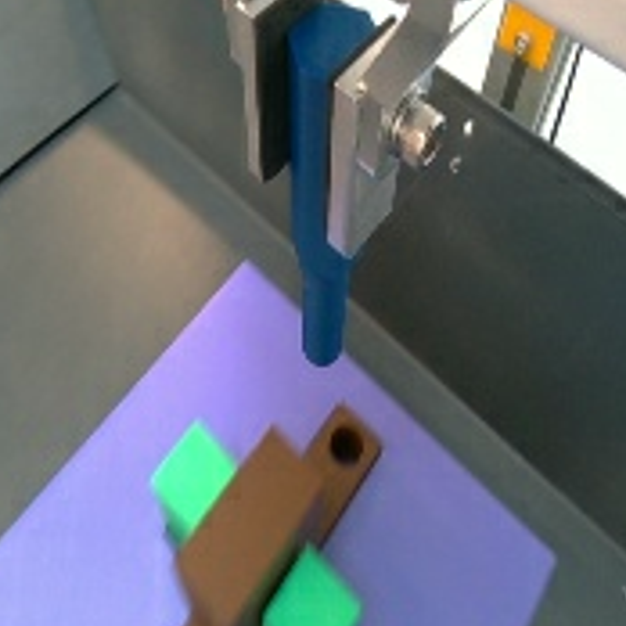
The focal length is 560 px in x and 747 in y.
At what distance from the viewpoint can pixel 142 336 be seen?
0.41 meters

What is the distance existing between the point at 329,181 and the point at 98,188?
38.3 cm

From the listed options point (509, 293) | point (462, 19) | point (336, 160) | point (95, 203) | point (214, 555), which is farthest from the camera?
point (95, 203)

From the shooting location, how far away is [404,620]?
0.29 meters

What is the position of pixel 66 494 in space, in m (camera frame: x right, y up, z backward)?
(-0.136, -0.075, -0.304)

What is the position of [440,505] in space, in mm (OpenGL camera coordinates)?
(71, -80, -316)

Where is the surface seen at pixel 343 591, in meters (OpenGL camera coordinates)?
(0.013, -0.089, -0.240)

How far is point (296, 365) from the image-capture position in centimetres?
34.9

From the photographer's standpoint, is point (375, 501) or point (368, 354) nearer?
point (375, 501)

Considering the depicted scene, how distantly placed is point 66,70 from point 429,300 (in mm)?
360

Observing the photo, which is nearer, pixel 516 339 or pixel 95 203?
pixel 516 339

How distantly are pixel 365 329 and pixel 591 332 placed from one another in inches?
6.15

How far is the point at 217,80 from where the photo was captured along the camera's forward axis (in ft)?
1.42

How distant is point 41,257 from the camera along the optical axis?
0.44m

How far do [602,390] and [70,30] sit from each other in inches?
19.00

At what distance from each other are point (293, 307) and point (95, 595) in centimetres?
17.0

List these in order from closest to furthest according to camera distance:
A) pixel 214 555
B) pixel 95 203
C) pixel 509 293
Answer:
1. pixel 214 555
2. pixel 509 293
3. pixel 95 203

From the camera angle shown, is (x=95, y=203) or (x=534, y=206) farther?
(x=95, y=203)

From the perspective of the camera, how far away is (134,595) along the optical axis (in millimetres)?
285

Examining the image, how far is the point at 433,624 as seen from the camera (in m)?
0.29

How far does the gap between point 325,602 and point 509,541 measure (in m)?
0.12

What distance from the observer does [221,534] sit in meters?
0.22

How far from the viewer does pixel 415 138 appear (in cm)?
11.0
